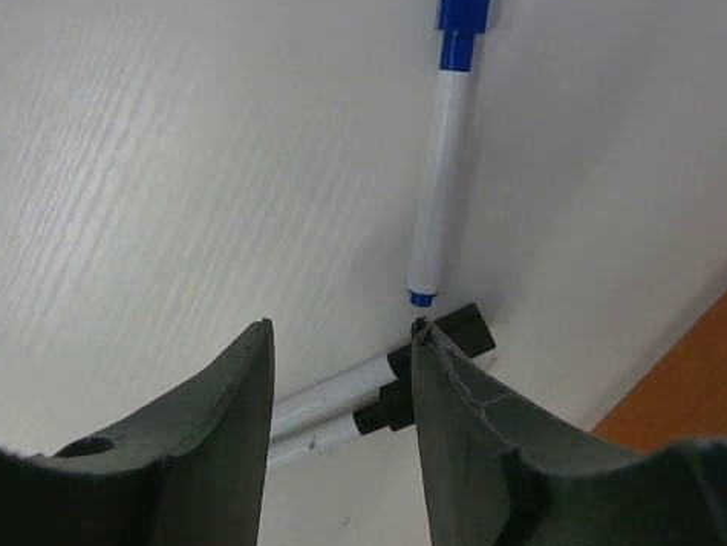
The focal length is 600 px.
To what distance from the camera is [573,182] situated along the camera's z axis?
0.185 meters

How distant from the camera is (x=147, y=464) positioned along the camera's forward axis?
61 mm

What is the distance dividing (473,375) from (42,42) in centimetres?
15.8

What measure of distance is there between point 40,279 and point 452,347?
14.4 centimetres

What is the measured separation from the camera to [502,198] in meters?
0.186

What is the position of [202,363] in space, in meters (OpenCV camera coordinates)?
(-0.055, 0.031, 0.205)

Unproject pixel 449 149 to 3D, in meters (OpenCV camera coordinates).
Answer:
(0.025, -0.037, 0.177)

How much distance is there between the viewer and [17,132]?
0.180 metres

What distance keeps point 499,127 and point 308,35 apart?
0.205 ft

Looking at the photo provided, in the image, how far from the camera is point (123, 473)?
1.97 inches

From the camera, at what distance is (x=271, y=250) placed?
0.192 metres

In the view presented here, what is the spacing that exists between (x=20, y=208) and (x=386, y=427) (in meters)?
0.142

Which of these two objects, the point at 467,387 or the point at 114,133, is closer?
the point at 467,387

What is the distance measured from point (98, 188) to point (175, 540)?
5.87 inches

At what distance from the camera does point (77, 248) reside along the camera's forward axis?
192 millimetres

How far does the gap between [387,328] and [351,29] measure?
0.308 ft

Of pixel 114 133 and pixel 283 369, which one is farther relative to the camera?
pixel 283 369

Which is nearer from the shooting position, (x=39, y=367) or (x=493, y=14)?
(x=493, y=14)

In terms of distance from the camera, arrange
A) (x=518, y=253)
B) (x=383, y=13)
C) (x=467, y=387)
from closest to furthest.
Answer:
(x=467, y=387), (x=383, y=13), (x=518, y=253)

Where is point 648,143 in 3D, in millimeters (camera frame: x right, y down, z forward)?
(86, -39, 181)

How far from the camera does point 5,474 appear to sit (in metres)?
0.037

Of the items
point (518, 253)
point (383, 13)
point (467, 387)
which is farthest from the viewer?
point (518, 253)

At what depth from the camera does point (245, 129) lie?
0.180 m
